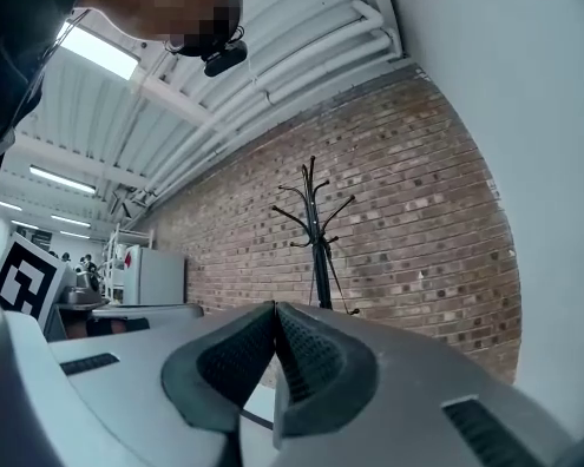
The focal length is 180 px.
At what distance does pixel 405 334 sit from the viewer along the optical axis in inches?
2.59

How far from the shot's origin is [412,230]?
0.841m

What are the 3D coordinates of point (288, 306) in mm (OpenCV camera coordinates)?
(-2, 46, 109)

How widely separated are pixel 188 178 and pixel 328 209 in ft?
6.789

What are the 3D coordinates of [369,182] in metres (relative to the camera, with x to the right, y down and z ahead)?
(0.463, -0.294, 0.983)

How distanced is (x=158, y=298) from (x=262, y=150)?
5.845 feet

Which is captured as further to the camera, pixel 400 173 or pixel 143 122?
pixel 143 122

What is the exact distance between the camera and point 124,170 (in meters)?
2.102

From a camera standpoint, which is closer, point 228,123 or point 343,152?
point 343,152

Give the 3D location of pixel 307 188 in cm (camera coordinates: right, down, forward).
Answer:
(7.7, -22.1, 84.7)

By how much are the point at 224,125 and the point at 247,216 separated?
900mm

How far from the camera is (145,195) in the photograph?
227.8 centimetres

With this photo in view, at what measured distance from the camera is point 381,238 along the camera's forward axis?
918mm

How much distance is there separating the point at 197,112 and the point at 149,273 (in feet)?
5.490

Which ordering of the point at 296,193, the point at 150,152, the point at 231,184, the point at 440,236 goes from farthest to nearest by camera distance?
the point at 150,152 > the point at 231,184 > the point at 296,193 > the point at 440,236

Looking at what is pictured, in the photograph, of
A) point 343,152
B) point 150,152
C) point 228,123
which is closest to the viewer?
point 343,152

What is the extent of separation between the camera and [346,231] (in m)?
1.024

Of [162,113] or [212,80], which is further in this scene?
[162,113]

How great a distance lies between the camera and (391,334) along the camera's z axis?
0.222 ft

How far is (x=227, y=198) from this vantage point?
1640 mm

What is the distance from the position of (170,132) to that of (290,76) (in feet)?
5.323

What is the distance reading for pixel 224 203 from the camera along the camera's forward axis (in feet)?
5.404

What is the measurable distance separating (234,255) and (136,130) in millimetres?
2000
